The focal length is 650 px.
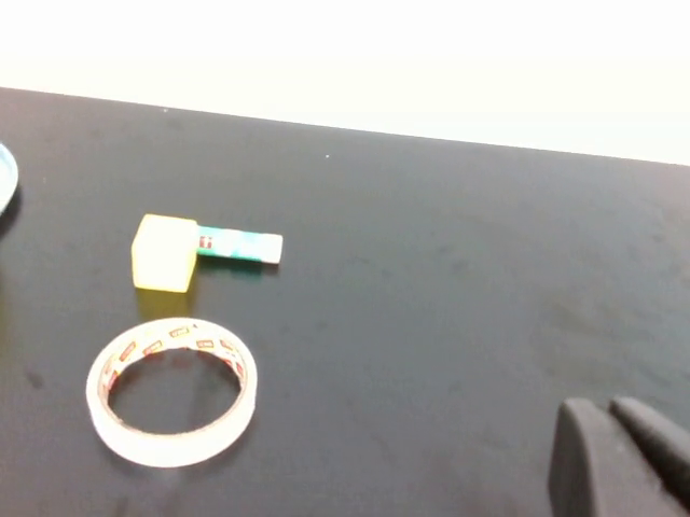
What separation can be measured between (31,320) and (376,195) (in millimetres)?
300

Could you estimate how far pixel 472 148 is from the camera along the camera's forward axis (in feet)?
2.216

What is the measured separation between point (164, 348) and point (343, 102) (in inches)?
14.32

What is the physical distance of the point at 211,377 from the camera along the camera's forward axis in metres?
0.402

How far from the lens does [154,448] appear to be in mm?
344

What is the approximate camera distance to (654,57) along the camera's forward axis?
0.658 m

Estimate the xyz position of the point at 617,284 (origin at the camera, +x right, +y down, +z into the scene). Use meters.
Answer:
(0.227, 0.014, 0.532)

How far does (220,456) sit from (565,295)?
0.978ft

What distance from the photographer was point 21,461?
342 mm

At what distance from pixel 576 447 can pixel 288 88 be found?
60.8 centimetres

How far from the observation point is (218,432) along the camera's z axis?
354 mm

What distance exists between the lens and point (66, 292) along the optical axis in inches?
17.25

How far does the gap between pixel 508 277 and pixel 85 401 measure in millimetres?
322

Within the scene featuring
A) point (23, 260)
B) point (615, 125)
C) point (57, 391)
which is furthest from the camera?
point (615, 125)

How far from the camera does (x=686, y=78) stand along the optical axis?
26.48 inches

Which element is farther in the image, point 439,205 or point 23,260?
point 439,205

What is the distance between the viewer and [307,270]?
0.490m

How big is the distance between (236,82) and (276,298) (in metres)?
0.292

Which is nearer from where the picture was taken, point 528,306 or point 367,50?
point 528,306

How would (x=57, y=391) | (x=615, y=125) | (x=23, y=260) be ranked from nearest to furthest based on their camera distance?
(x=57, y=391) → (x=23, y=260) → (x=615, y=125)

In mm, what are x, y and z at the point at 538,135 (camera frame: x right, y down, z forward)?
(218, -143, 708)

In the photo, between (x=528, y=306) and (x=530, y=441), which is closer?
(x=530, y=441)

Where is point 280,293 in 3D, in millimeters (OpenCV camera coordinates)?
(-40, 19, 467)
